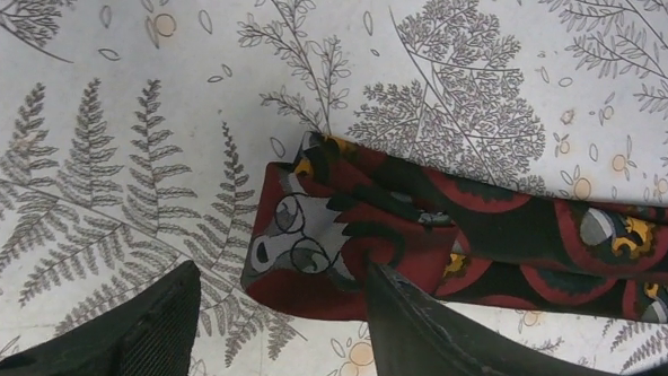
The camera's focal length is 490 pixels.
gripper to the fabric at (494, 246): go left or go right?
Right
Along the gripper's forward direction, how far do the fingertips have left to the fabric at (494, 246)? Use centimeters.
4.1 cm
